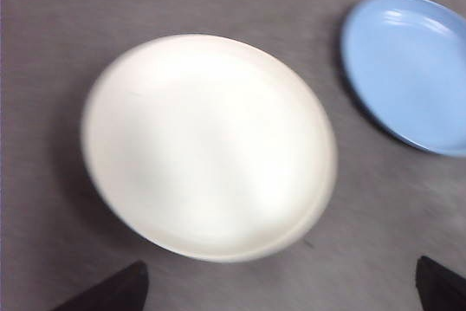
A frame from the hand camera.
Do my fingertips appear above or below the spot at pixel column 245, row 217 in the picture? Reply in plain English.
In the picture, the fingertips are below the spot at pixel column 245, row 217.
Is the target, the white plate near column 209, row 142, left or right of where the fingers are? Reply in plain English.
Measured against the claw, the white plate near column 209, row 142 lies left.
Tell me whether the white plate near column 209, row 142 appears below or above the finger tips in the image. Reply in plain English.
In the image, the white plate near column 209, row 142 is above the finger tips.
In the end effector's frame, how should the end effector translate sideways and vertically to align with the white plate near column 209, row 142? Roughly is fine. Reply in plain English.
In the gripper's own frame, pointing the fingers straight at the white plate near column 209, row 142 calls for a shift of 3 inches to the left and 1 inch down.
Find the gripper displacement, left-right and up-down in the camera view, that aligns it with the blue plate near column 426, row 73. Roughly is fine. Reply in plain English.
In the wrist camera view, aligning the jaws with the blue plate near column 426, row 73 takes a move of 6 inches to the right and 1 inch up.
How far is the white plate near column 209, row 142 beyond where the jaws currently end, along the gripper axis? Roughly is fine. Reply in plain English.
Along the tool axis, the white plate near column 209, row 142 sits beyond the tool tip by 9 inches.
